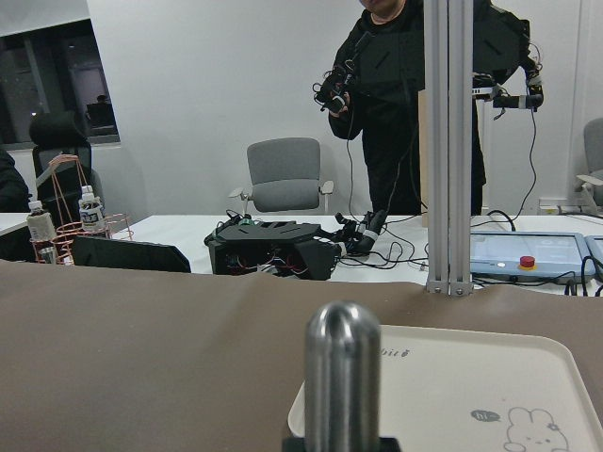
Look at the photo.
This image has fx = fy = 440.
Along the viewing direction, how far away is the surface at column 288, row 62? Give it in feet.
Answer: 8.5
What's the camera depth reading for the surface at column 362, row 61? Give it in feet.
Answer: 4.0
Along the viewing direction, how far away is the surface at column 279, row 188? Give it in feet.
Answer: 8.5
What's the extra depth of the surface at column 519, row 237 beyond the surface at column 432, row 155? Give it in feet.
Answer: 1.4
